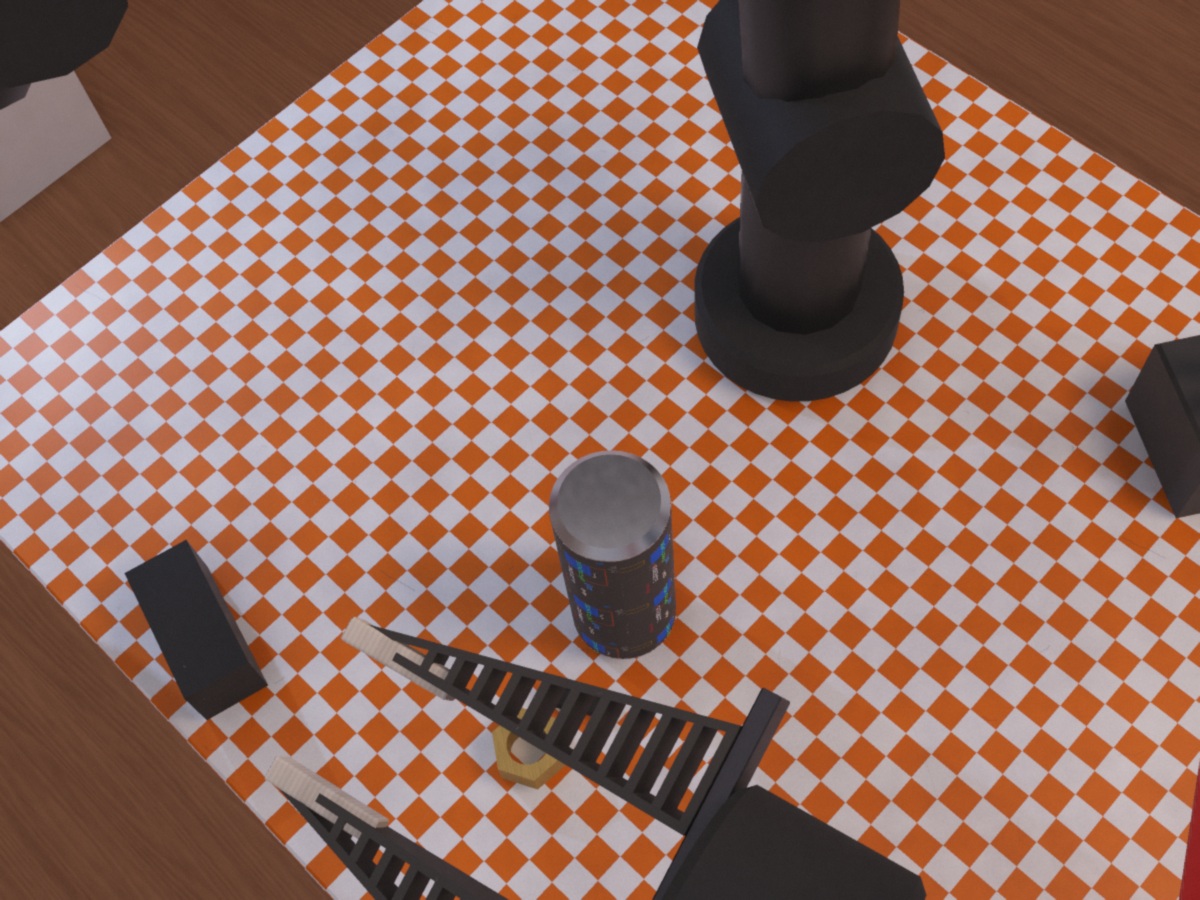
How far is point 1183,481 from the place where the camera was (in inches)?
28.49

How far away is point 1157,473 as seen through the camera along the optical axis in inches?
29.64

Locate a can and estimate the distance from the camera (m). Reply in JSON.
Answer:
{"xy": [616, 552], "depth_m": 0.611}

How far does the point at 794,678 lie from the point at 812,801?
2.43 inches

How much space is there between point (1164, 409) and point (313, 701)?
1.493 feet

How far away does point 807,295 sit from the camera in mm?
736

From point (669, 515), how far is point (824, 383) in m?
0.186

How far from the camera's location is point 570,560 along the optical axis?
0.630 m

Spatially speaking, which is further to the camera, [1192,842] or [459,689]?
[459,689]

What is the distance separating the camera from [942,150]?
0.630 metres

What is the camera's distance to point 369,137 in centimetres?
89.6

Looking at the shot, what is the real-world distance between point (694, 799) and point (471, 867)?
33.4cm

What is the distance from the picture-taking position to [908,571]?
74.0cm

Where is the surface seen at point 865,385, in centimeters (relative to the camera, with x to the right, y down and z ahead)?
(14.6, -3.5, 79.2)

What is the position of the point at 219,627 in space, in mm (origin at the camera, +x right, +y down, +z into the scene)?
(-188, 88, 712)

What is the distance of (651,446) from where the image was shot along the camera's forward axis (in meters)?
0.783

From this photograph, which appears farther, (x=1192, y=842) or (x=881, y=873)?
(x=881, y=873)

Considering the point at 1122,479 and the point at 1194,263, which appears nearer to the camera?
the point at 1122,479
